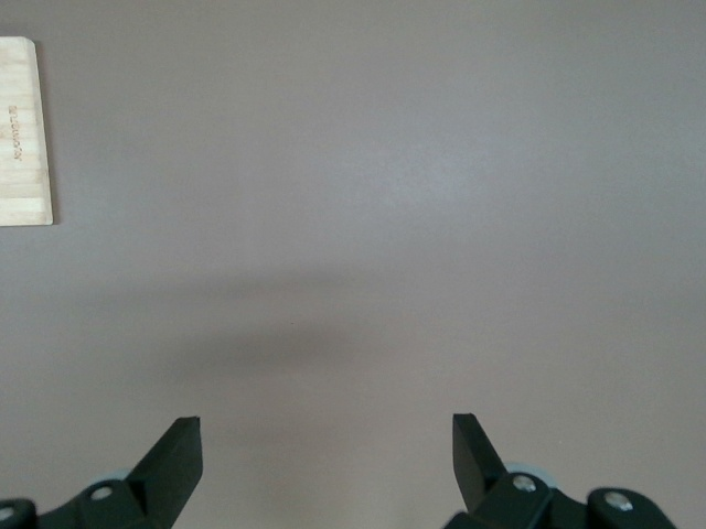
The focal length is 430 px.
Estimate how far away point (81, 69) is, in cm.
55.6
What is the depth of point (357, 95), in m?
0.56
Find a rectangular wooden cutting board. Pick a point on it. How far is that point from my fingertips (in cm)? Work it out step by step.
Where the fingertips would meet: at (327, 421), depth ≈ 16.4 cm
Rectangular wooden cutting board: at (25, 201), depth ≈ 56.1 cm
Ahead = object depth - fingertip depth = 56.1 - 16.4 = 39.7 cm
Right of the fingertips ≈ -42.7 cm
Down from the fingertips ≈ -14.6 cm
Distance = √(ahead² + right² + down²) = √(39.7² + (-42.7)² + (-14.6)²) = 60.1 cm
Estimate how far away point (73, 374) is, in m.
0.60
